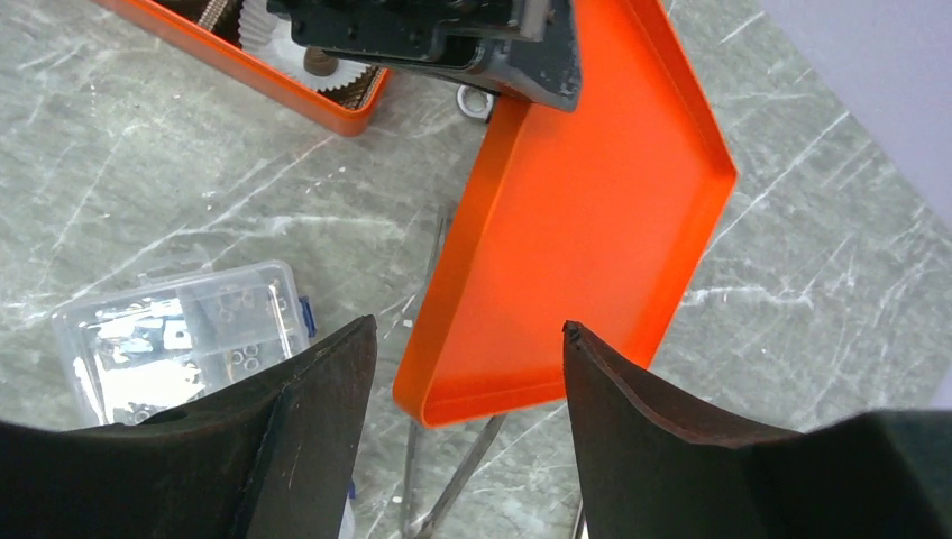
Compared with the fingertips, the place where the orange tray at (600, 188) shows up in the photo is higher.
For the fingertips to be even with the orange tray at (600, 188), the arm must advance 0.13 m.
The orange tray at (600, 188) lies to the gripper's right.
